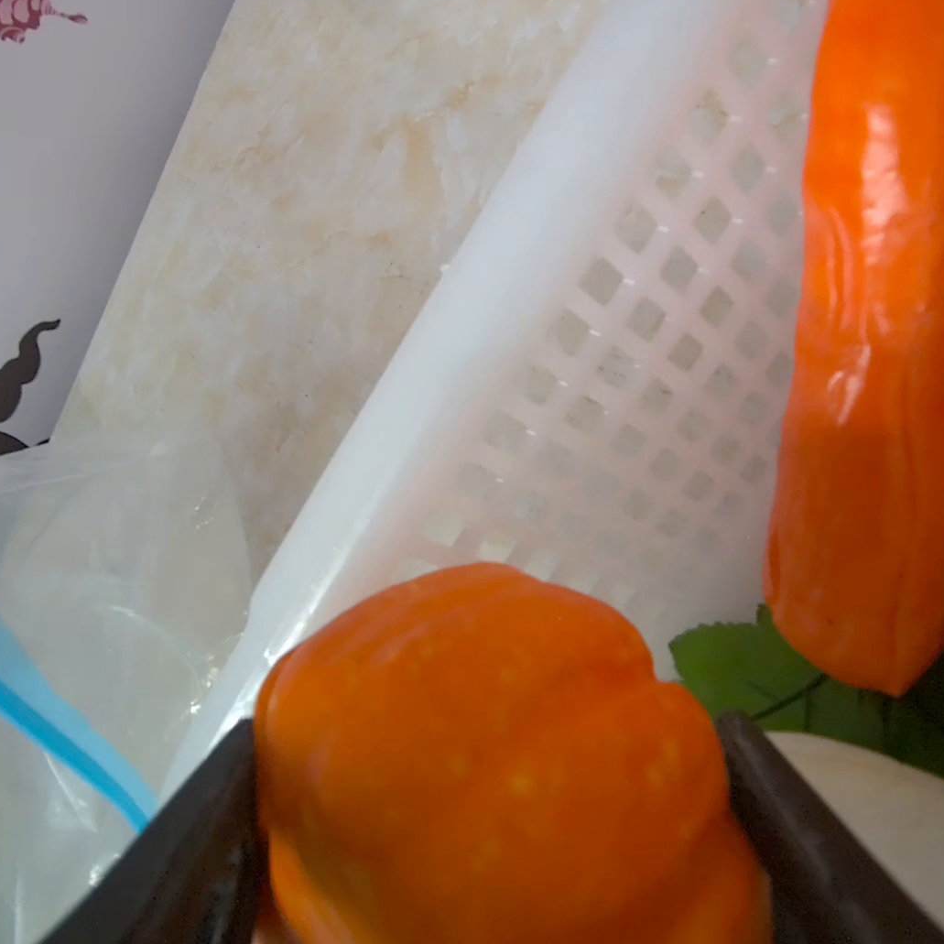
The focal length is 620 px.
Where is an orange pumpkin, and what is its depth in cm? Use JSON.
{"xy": [494, 792], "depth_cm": 6.4}
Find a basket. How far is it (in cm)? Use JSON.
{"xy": [561, 440], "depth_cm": 12.0}
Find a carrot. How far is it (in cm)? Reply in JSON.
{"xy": [916, 113], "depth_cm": 9.0}
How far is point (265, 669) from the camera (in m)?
0.116
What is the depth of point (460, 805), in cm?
6.3
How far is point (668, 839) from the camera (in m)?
0.065
